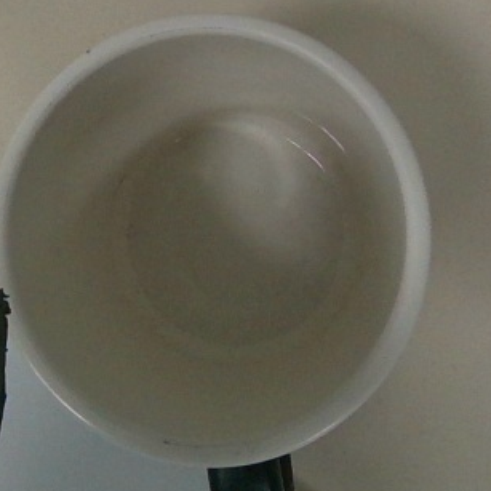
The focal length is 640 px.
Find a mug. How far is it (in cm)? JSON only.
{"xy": [211, 223], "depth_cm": 21.5}
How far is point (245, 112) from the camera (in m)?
0.209
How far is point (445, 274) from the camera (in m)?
0.205
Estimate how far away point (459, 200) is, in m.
0.208
